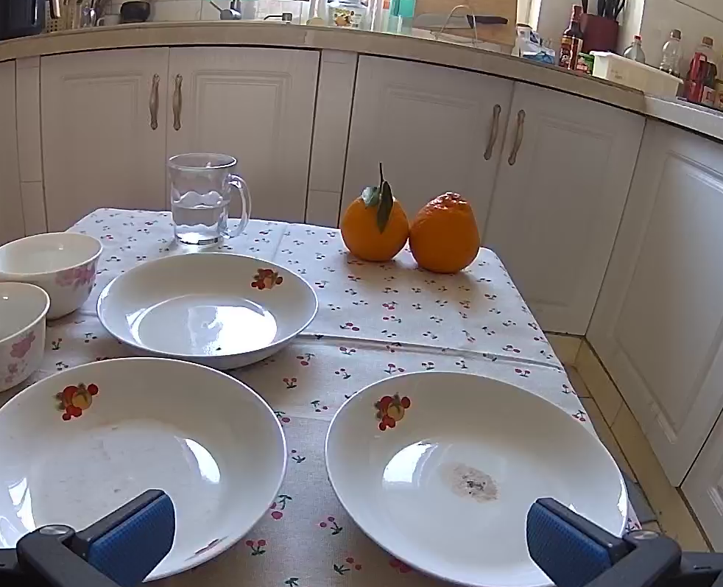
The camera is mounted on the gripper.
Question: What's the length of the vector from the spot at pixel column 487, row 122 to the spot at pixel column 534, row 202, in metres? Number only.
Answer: 0.25

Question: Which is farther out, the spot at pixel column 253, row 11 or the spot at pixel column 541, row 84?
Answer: spot at pixel column 253, row 11

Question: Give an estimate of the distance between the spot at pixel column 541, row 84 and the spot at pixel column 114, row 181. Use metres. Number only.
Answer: 1.11

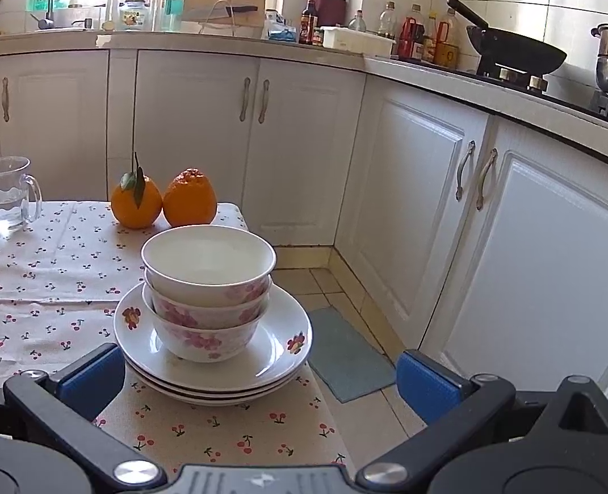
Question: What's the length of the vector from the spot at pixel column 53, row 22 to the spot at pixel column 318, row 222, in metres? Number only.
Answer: 1.32

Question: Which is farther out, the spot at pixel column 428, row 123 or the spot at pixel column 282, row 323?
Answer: spot at pixel column 428, row 123

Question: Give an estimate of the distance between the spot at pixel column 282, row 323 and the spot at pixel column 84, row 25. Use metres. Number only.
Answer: 1.51

